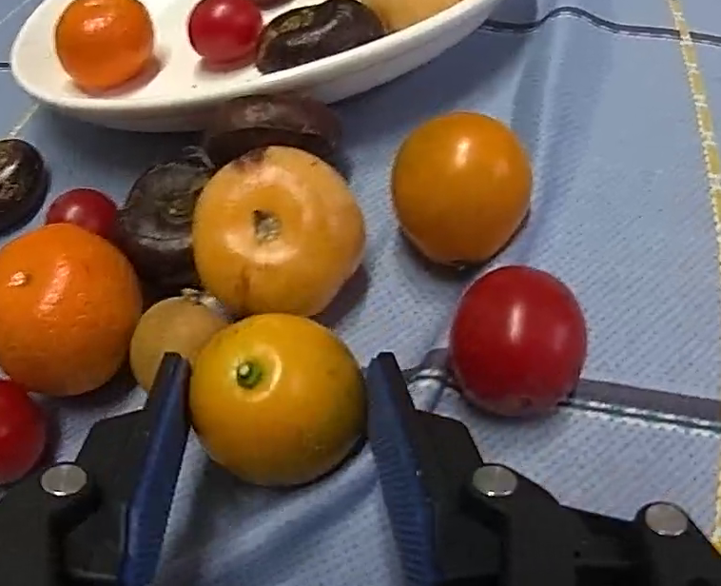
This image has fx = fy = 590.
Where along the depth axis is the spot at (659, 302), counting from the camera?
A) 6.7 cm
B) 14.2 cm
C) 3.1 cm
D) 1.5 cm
B) 14.2 cm
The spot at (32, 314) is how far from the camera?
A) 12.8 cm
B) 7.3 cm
A) 12.8 cm
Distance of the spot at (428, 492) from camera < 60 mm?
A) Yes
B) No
B) No
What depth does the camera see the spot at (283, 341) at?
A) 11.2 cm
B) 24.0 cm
A) 11.2 cm
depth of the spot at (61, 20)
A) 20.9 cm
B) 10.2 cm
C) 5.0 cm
A) 20.9 cm
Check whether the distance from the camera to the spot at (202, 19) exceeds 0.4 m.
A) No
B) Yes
A) No
